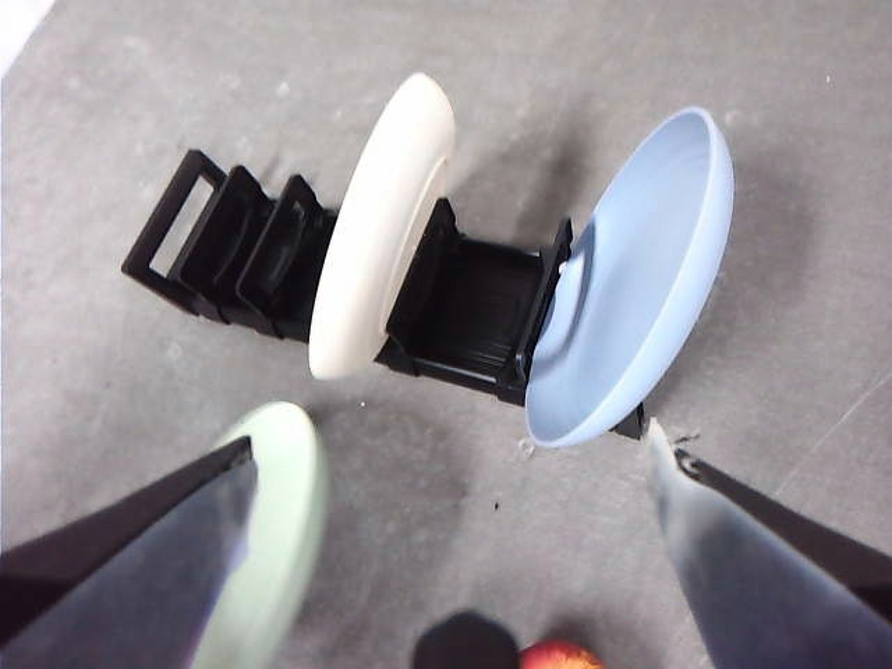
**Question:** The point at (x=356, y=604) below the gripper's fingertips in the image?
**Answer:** Yes.

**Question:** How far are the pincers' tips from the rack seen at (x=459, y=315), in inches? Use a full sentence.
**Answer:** Measured at the fingertips, my distance to the rack seen at (x=459, y=315) is 13.4 in.

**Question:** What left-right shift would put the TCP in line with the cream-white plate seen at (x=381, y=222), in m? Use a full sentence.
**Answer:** Relative to the jaws, the side-to-side position of the cream-white plate seen at (x=381, y=222) is 0.037 m left.

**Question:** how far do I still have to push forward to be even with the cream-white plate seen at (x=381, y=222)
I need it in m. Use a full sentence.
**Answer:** In the gripper's forward direction, the gap from the tips to the cream-white plate seen at (x=381, y=222) measures 0.195 m.

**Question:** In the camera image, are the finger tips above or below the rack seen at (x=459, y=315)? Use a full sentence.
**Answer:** The finger tips appear below the rack seen at (x=459, y=315) in the camera image.

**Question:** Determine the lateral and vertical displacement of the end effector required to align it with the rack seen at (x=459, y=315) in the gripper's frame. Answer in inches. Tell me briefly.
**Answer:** Move the gripper 0.1 in right and 3.4 in down.

